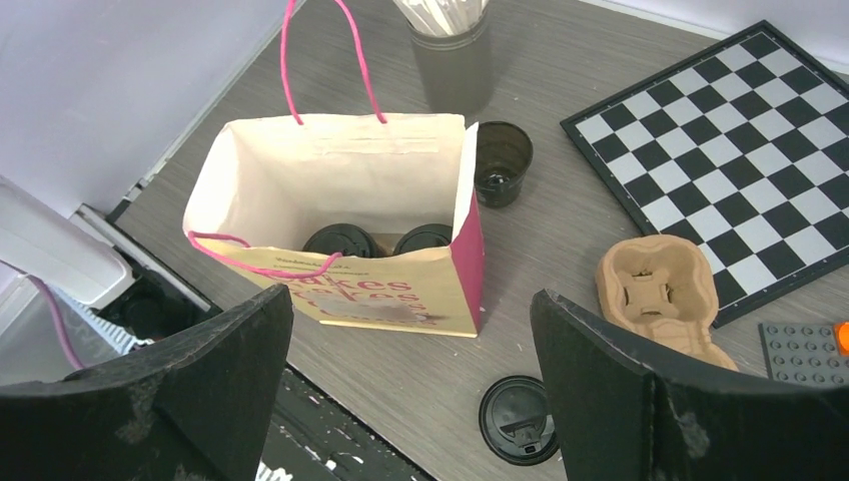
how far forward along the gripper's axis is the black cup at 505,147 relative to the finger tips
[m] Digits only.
0.366

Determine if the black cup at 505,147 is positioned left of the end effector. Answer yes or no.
no

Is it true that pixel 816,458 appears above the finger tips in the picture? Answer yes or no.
no

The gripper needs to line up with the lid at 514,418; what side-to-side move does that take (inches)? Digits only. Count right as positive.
+4.3

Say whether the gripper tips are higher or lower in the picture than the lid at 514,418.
higher

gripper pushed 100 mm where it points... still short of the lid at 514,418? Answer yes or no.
no

